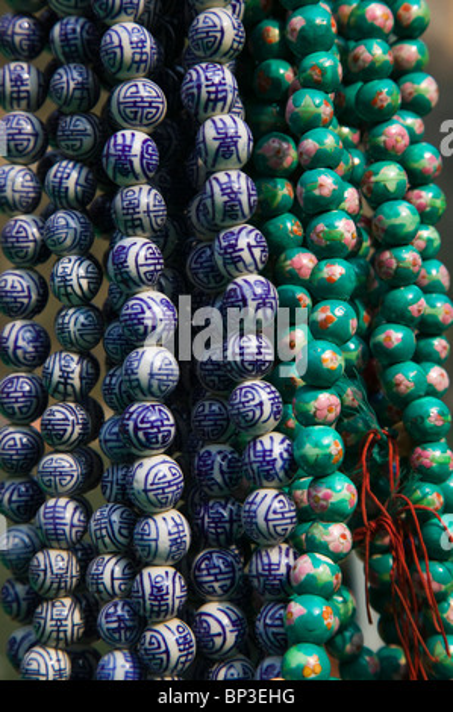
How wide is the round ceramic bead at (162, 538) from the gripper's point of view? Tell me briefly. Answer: About 0.012 metres across.
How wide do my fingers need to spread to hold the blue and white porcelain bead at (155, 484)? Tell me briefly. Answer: Close to 0.012 metres.
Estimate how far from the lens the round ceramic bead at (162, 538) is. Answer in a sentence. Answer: The depth is 0.286 metres.
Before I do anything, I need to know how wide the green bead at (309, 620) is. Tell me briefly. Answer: About 0.011 metres, judging by the image.
